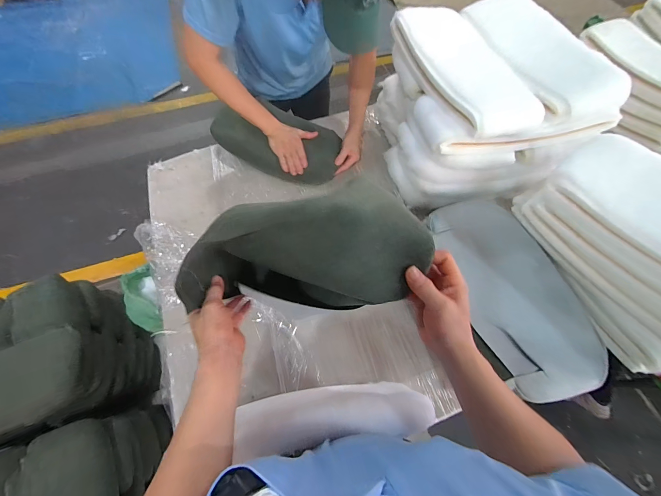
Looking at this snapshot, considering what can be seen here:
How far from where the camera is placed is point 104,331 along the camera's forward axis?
1.033m

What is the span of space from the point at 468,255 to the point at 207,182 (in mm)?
798

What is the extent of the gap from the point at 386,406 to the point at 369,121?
94.0cm

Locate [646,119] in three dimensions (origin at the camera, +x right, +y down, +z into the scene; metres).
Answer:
(0.982, -0.398, 0.918)

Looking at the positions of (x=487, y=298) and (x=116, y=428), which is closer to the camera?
(x=487, y=298)

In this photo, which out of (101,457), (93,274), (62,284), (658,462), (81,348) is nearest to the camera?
(101,457)

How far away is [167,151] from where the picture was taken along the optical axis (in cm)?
206.0

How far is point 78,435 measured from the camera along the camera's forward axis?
0.804 metres

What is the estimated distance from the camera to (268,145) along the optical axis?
37.11 inches

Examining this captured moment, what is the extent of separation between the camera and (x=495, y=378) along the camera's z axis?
388 millimetres

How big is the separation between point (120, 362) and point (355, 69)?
128.4cm

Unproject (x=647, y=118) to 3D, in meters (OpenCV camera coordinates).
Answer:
(0.981, -0.401, 0.914)

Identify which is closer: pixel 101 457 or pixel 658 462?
pixel 101 457

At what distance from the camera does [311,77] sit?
1099 mm

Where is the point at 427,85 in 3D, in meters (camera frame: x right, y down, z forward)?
(0.246, -0.414, 0.752)

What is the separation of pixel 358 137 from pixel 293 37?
1.067 ft

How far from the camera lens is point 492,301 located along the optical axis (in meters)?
0.671

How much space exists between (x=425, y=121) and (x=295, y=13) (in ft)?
1.389

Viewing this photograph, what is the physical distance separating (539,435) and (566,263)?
0.471 meters

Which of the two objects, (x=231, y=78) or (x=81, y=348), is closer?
(x=231, y=78)

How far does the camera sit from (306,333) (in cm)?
72.8

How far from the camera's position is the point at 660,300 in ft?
1.795

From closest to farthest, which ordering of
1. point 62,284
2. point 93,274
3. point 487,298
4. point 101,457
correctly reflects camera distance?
point 487,298 → point 101,457 → point 62,284 → point 93,274
